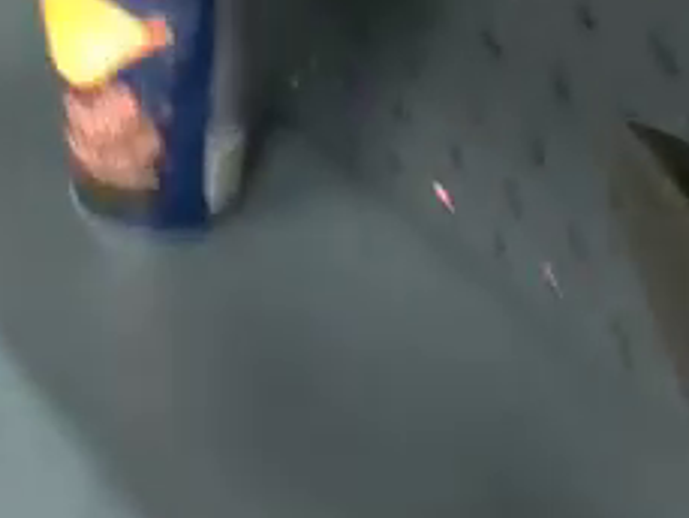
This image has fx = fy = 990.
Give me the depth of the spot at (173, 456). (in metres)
0.324 m
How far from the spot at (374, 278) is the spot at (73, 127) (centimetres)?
12.4 cm
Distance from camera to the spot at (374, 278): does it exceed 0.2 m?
yes
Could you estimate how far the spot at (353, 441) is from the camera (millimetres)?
336 mm
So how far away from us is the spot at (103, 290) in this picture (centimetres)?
36.0 cm
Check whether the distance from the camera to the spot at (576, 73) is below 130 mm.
no
